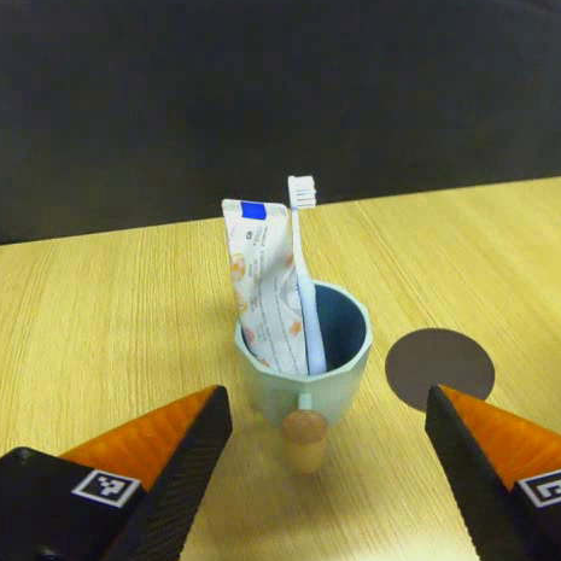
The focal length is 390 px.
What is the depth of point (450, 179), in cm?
51.4
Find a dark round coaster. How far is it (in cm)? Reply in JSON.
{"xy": [436, 356], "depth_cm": 32.2}
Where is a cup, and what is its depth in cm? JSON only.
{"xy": [302, 401], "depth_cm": 19.4}
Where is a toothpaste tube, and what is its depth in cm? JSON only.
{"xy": [258, 238], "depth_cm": 19.9}
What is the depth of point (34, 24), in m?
0.227
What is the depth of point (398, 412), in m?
0.276
